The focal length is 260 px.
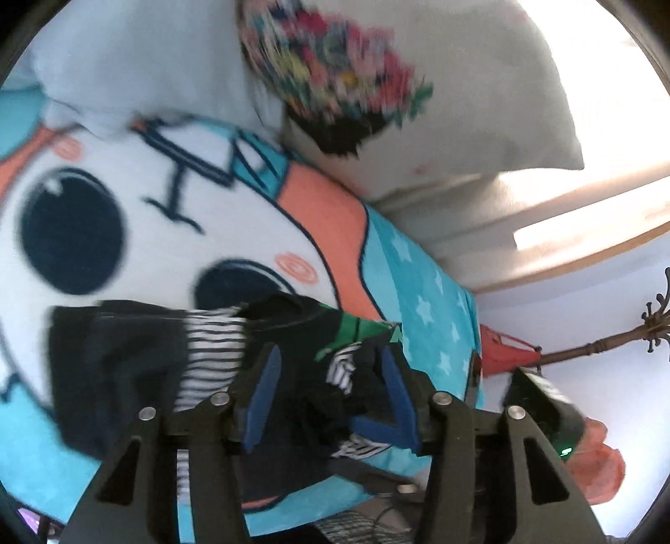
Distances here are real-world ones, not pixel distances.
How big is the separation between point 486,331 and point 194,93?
1.00 m

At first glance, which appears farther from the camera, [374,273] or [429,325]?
[429,325]

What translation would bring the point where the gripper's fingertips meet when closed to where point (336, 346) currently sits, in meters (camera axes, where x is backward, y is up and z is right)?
(-0.100, -0.025, 0.003)

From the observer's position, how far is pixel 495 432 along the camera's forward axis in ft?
0.20

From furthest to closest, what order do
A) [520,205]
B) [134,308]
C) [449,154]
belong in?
[520,205]
[449,154]
[134,308]

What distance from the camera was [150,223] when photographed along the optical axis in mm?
153

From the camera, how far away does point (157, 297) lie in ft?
0.48

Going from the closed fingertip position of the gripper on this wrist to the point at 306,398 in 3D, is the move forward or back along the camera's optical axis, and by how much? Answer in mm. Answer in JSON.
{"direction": "forward", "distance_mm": 54}

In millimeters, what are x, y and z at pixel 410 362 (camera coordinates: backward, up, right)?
(-351, -118, 113)

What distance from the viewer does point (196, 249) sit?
0.18m

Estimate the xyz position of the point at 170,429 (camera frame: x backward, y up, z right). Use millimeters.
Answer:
(-64, -51, -55)

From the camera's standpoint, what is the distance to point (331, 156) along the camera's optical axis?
0.25 metres

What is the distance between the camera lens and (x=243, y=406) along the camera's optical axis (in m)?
0.08

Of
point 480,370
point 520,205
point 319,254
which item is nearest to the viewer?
point 319,254

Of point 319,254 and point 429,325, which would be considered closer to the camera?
point 319,254

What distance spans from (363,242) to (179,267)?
0.23m

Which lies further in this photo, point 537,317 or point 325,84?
point 537,317

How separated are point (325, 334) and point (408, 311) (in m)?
0.20

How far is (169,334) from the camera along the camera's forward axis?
110 mm

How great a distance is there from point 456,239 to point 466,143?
315 mm

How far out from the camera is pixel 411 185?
29.6cm

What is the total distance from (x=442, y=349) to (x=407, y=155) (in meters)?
0.36

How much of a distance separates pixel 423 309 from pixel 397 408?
1.159 ft

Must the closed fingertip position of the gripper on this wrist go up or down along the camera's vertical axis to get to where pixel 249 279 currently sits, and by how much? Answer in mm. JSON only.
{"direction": "up", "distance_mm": 36}

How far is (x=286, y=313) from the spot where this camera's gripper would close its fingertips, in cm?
8.3

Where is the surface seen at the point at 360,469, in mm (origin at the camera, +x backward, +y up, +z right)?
(-128, -117, 17)

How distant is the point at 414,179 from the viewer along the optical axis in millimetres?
268
